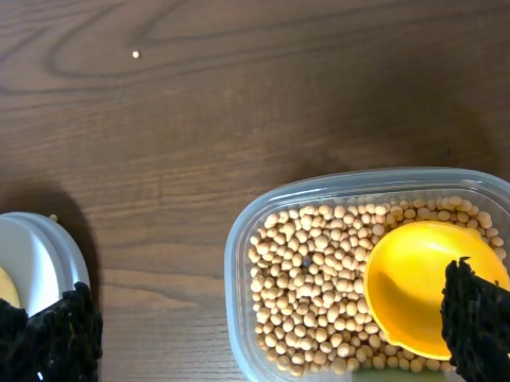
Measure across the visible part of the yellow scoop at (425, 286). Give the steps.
Real size ~ 6.7 cm
Opposite edges: (384, 332), (475, 231)
Apparent size = sqrt((475 - 384)**2 + (332 - 231)**2) = 136 px
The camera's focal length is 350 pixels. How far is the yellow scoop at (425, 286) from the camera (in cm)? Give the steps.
Distance from the camera = focal length * real size / apparent size = 350 * 6.7 / 136 = 17.2 cm
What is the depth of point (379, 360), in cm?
18.5
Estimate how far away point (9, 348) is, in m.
0.07
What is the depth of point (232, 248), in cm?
19.2
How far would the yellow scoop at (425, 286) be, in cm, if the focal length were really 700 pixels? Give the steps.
Distance from the camera = focal length * real size / apparent size = 700 * 6.7 / 136 = 34.5 cm
